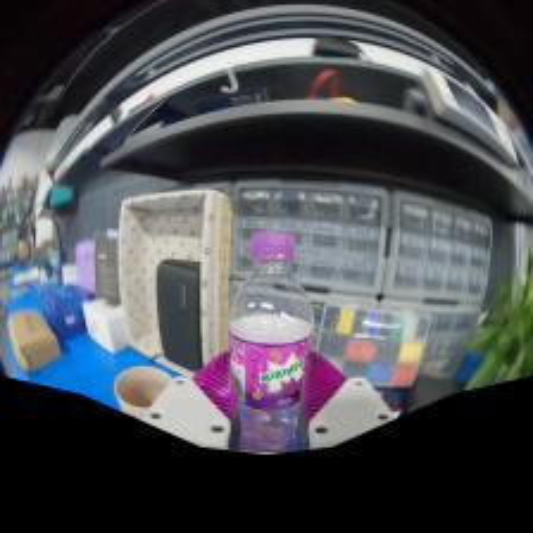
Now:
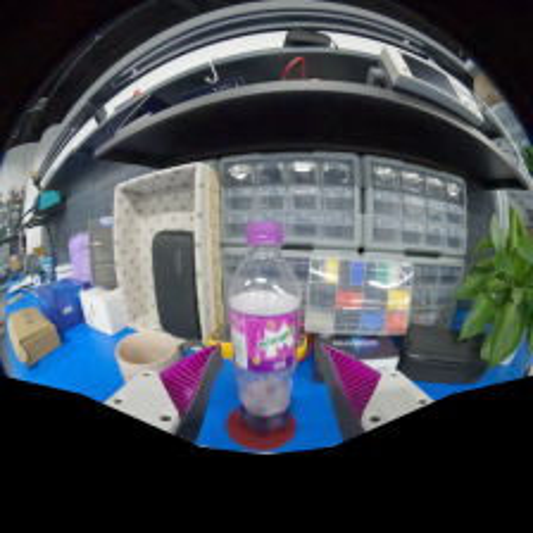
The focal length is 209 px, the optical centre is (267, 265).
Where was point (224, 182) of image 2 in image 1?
[238, 209]
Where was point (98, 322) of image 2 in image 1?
[100, 337]
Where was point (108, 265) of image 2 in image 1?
[113, 280]
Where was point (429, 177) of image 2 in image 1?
[459, 218]
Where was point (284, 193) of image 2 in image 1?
[303, 230]
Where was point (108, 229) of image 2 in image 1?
[114, 244]
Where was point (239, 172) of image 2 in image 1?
[255, 199]
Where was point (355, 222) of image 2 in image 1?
[377, 267]
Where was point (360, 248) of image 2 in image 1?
[379, 295]
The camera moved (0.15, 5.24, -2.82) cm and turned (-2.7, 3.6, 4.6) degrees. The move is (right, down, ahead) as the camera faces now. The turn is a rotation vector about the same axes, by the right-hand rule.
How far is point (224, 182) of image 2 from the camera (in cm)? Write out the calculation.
Match in image 1: (238, 209)
Lens distortion: too large to triangulate
Depth ≈ 39.0 cm
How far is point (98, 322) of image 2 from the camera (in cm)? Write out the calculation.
Match in image 1: (100, 337)
Lens distortion: too large to triangulate
Depth ≈ 37.0 cm
